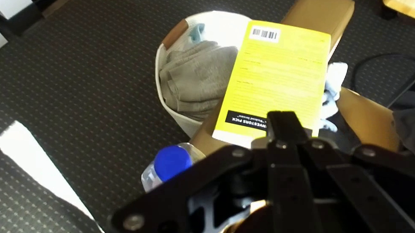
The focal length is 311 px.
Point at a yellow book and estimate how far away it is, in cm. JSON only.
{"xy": [279, 73], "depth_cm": 46.5}
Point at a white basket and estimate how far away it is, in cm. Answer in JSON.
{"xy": [160, 78], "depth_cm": 93.3}
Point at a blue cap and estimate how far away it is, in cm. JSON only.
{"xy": [173, 162], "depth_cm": 24.7}
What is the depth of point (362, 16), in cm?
151.2
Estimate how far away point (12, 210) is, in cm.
105.5
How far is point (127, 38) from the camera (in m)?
1.41
